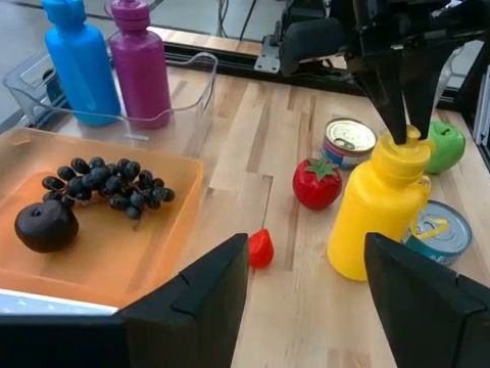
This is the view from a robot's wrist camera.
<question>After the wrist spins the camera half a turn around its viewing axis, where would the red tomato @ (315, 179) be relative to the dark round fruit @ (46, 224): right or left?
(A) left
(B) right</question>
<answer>A</answer>
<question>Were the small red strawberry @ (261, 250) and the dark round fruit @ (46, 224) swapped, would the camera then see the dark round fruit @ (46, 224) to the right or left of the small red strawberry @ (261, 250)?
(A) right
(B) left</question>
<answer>A</answer>
